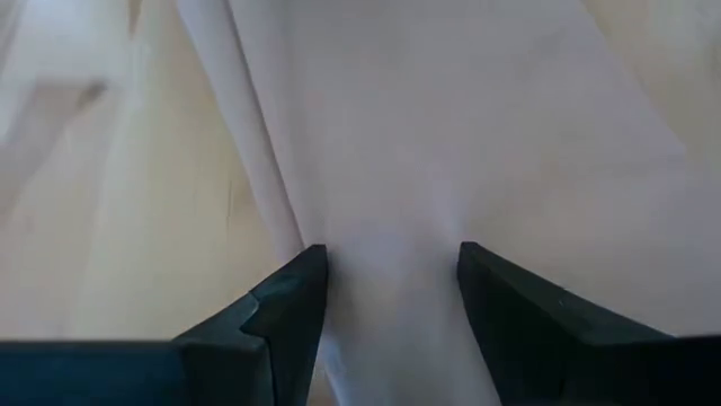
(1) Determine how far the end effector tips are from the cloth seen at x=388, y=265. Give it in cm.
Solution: 0.4 centimetres.
